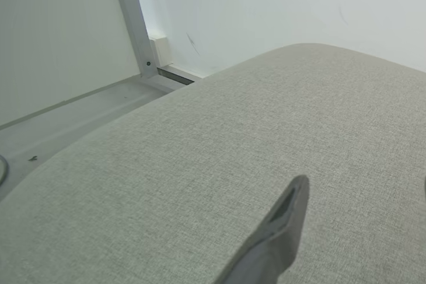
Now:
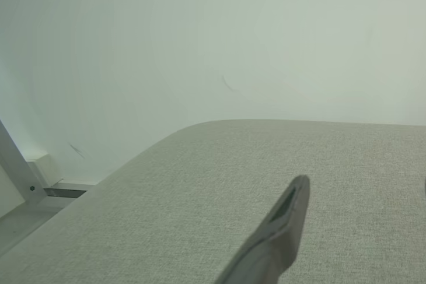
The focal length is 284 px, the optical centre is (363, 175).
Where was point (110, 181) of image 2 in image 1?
[237, 70]
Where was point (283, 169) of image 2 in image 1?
[396, 105]
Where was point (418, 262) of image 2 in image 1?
out of view
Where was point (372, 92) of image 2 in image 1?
out of view
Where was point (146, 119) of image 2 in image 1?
[258, 27]
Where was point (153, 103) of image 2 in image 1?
[270, 13]
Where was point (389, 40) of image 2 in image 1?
out of view
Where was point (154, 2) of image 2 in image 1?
out of view
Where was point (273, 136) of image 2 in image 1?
[386, 72]
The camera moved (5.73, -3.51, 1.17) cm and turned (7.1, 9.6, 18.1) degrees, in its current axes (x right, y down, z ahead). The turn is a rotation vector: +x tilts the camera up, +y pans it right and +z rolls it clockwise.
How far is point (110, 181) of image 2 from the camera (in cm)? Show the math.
In image 1: (237, 70)
Lens distortion: too large to triangulate
Estimated depth ≈ 34.5 cm
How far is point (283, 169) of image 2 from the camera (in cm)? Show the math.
In image 1: (396, 105)
Lens distortion: small
Without the rotation = (396, 105) rotated by (-7.1, -9.6, -18.1) degrees = (331, 142)
Disparity in x = 331 − 283 = 48 px
Pixels from centre = 331 − 363 = -32 px
Depth = (focal length × move right − pixels from centre × move ahead) / disparity = (284 × 5.73 − (-32) × 1.17) / 48 = (1627.32 − (-37.44)) / 48 = 1664.76 / 48 = 34.7 cm
